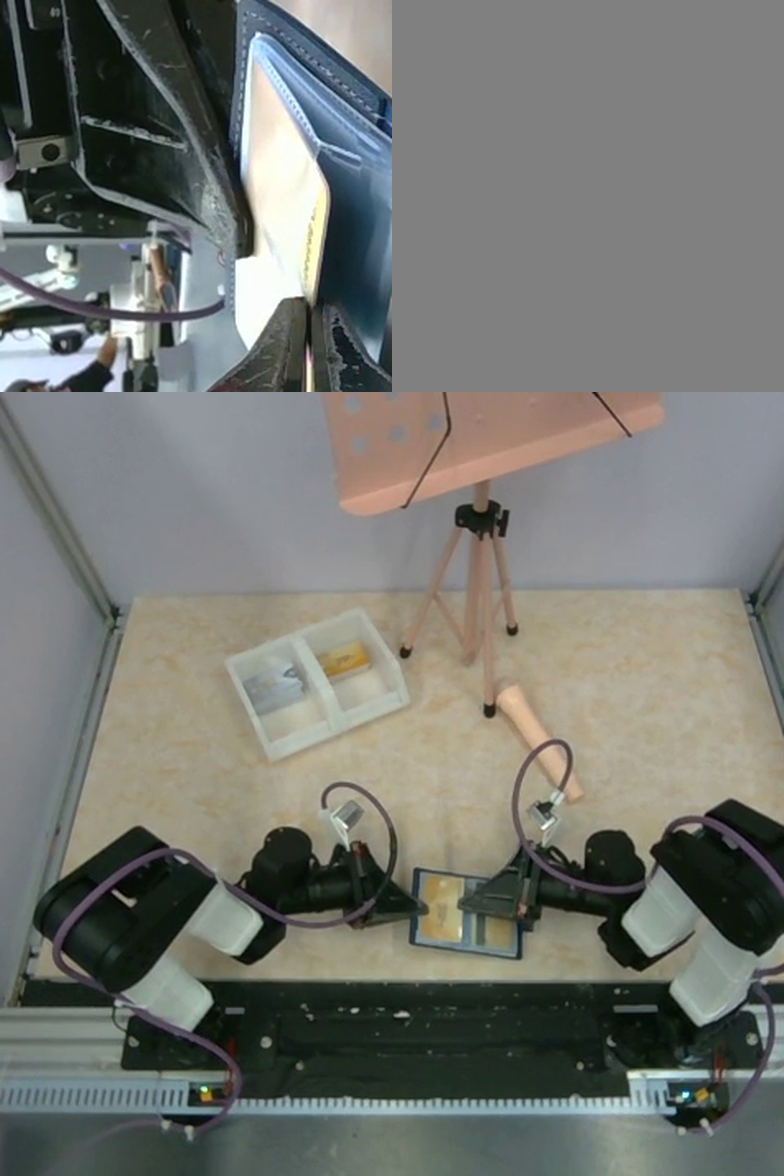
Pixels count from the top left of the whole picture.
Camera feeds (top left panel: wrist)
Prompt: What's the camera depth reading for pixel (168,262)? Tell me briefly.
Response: It's roughly 41.8 inches from the lens.

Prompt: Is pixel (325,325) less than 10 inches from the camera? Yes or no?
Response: Yes.

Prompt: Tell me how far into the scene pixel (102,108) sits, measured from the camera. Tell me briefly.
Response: I'd say 9.2 inches.

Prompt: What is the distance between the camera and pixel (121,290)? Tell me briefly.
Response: Close to 59.8 inches.

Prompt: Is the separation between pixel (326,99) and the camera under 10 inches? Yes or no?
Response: Yes.

